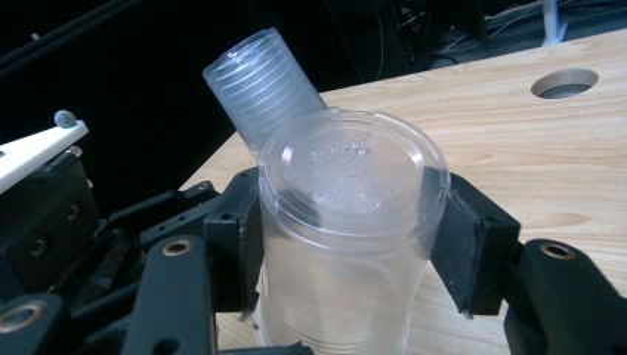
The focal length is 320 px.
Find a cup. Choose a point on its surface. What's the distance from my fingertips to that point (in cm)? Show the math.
Where the fingertips would meet: pixel (338, 195), depth ≈ 11.2 cm
Cup: pixel (258, 82), depth ≈ 16.9 cm
Ahead = object depth − fingertip depth = 16.9 − 11.2 = 5.7 cm
Right of the fingertips ≈ -3.8 cm
Down from the fingertips ≈ -5.6 cm
Total distance = √(ahead² + right² + down²) = √(5.7² + (-3.8)² + (-5.6)²) = 8.8 cm
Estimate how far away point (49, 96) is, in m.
0.824
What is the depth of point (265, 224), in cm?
8.2
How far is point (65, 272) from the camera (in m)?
0.130
